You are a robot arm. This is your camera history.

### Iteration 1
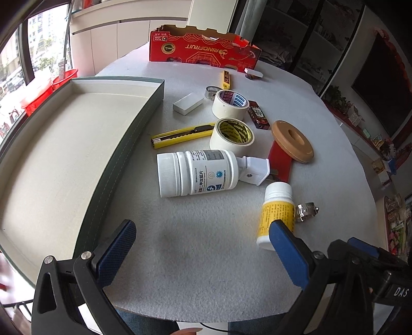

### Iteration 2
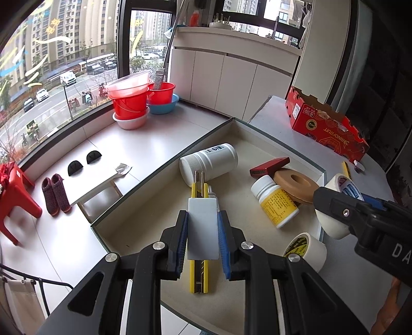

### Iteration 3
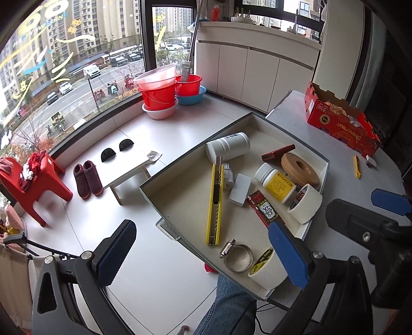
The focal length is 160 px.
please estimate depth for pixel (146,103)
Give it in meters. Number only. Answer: 1.183
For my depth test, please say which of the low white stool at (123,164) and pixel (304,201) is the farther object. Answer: low white stool at (123,164)
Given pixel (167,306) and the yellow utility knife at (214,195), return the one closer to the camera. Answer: yellow utility knife at (214,195)
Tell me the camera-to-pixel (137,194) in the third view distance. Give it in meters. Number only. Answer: 0.838
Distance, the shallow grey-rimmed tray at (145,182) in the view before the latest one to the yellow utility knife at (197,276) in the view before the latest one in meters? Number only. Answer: 0.106
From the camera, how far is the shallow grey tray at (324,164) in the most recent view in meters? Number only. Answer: 0.254
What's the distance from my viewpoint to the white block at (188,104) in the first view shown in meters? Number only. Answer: 0.213
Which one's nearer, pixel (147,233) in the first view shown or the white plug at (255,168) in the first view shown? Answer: pixel (147,233) in the first view shown
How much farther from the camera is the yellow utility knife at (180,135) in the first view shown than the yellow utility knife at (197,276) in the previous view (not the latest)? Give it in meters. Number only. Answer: 0.062
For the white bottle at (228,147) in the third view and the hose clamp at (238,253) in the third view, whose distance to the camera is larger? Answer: white bottle
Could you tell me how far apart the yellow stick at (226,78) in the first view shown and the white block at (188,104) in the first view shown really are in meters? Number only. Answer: 0.157
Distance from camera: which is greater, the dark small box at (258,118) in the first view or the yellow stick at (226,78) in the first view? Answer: yellow stick
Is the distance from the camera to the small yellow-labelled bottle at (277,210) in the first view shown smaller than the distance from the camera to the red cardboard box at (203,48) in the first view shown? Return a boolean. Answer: true
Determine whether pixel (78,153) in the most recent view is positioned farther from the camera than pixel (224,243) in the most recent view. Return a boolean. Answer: true
